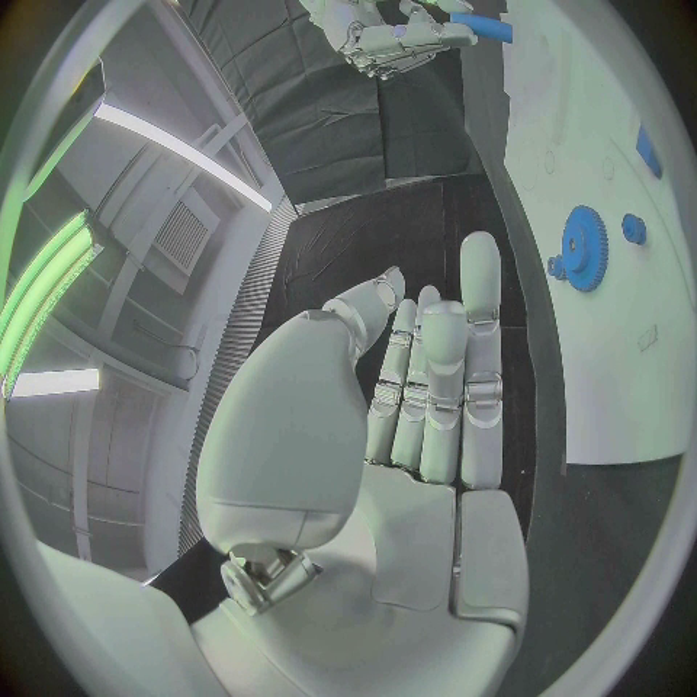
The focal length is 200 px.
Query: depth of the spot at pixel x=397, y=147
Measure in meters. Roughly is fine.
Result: About 0.86 m.
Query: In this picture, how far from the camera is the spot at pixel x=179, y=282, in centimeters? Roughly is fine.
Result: About 137 cm from the camera.
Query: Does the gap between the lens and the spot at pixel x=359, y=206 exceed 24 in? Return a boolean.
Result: true
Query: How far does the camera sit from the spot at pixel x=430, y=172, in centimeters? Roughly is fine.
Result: I'd estimate 92 cm.
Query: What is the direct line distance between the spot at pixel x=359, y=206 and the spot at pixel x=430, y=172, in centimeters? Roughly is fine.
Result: roughly 47 cm
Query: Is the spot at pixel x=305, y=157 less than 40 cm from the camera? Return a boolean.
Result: false
